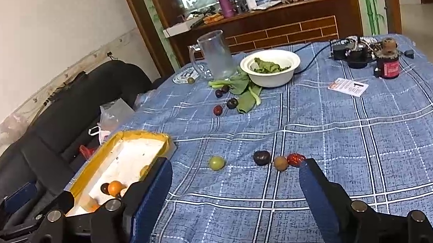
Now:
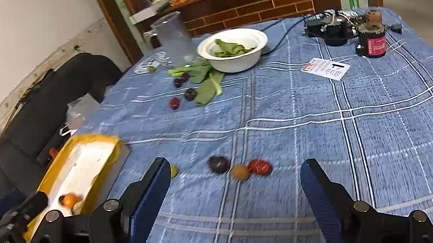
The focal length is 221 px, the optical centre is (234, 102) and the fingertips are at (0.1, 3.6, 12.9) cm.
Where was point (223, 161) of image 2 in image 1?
[266, 155]
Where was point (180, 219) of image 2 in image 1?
[228, 200]
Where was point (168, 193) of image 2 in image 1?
[216, 180]
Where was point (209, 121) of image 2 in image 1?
[251, 125]
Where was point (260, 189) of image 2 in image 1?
[296, 176]
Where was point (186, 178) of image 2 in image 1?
[233, 168]
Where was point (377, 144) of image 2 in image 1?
[387, 145]
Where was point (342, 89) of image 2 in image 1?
[361, 103]
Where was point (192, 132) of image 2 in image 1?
[237, 133]
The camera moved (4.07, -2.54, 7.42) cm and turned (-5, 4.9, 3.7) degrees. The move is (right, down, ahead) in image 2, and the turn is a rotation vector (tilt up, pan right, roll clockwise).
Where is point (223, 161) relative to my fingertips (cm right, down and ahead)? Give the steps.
Match in image 1: (266, 155)
Lens distortion: small
Without the rotation = (266, 155) rotated by (5, -4.9, -3.7) degrees = (249, 133)
Parallax in y = 133 - 161 = -28 px
Pixels from centre = 133 - 102 = 31 px
Depth = (focal length · move down - pixels from centre · move ahead) / parallax = (221 · (-2.54) - 31 · 7.42) / (-28) = (-561.34 - 230.02) / (-28) = -791.36 / (-28) = 28.3 cm
Right of the camera ≈ -1.4 cm
Down from the camera ≈ 7.7 cm
From the fingertips = (right, down, depth) - fingertips = (-1.4, 7.7, 28.3) - (0.1, 3.6, 12.9) = (-1.5, 4.1, 15.4) cm
Would closing now pinch that exact spot? no
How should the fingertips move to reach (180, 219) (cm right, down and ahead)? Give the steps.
Match in image 1: (228, 200)
Lens distortion: too large to triangulate
Estimated depth ≈ 24.3 cm
Right of the camera ≈ -6.7 cm
Down from the camera ≈ 14.7 cm
From the fingertips = (right, down, depth) - fingertips = (-6.7, 14.7, 24.3) - (0.1, 3.6, 12.9) = (-6.8, 11.1, 11.4) cm
Would closing now pinch that exact spot? no
